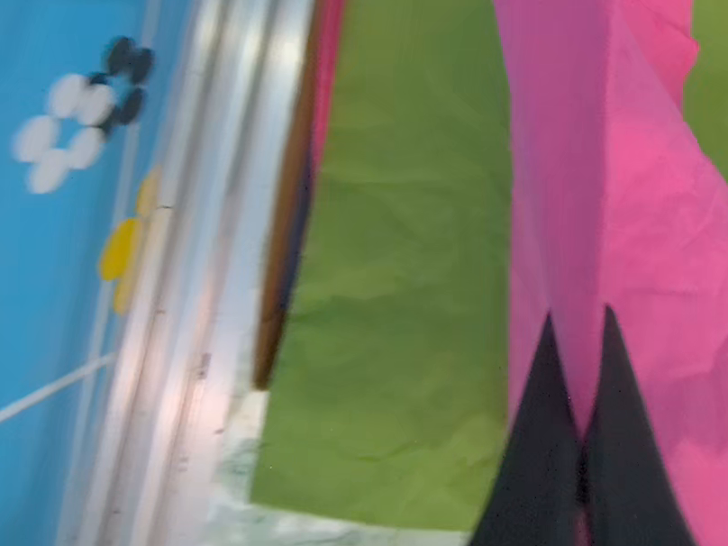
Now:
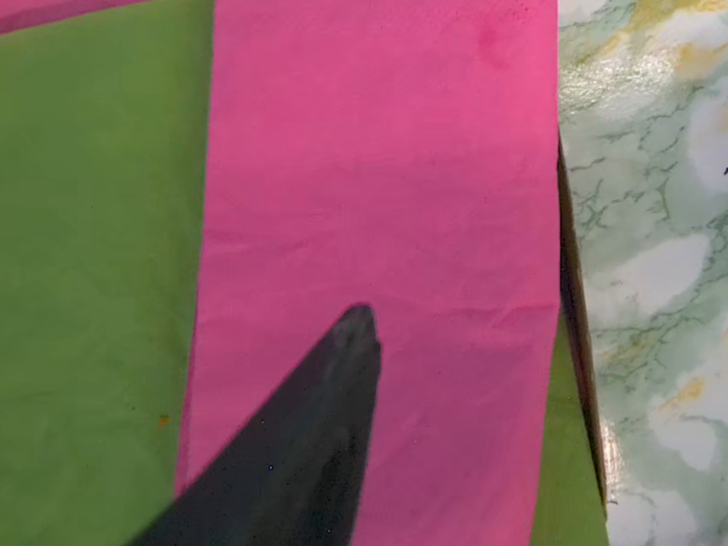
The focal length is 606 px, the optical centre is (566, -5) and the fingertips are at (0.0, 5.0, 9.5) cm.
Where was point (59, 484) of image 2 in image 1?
[446, 259]
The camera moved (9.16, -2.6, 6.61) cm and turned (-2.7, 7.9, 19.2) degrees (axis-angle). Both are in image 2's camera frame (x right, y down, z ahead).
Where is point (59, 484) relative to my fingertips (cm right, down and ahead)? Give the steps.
Match in image 1: (446, 259)
Lens distortion: small
With the camera's turn undone = (446, 259) rotated by (2.7, -7.9, -19.2) degrees = (452, 271)
Shift in x = 452 - 59 = 393 px
Pixels from centre = 452 - 566 = -114 px
Depth = (focal length * move right - pixels from centre * move ahead) / shift = (606 * 9.16 - (-114) * 6.61) / 393 = (5550.96 - (-753.54)) / 393 = 6304.5 / 393 = 16.0 cm
Right of the camera ~ -13.4 cm
Down from the camera ~ 12.1 cm
From the fingertips = (right, down, depth) - fingertips = (-13.4, 12.1, 16.0) - (0.0, 5.0, 9.5) = (-13.4, 7.1, 6.5) cm
Would closing now pinch that exact spot? no
